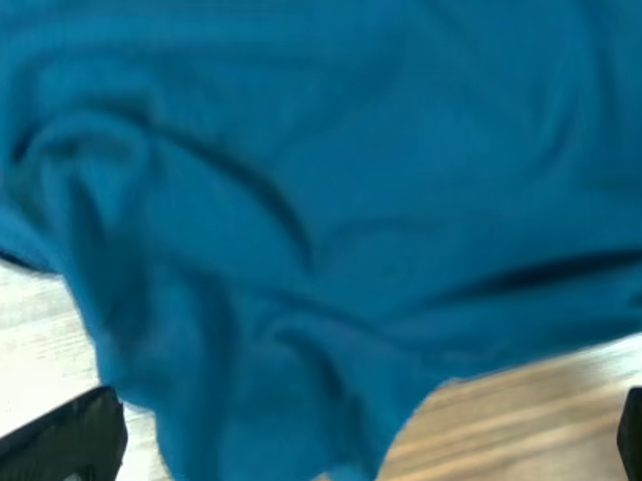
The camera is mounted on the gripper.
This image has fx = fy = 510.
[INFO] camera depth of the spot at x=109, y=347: 264mm
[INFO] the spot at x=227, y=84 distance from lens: 285mm
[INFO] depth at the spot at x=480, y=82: 301mm
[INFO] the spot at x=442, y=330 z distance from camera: 325mm
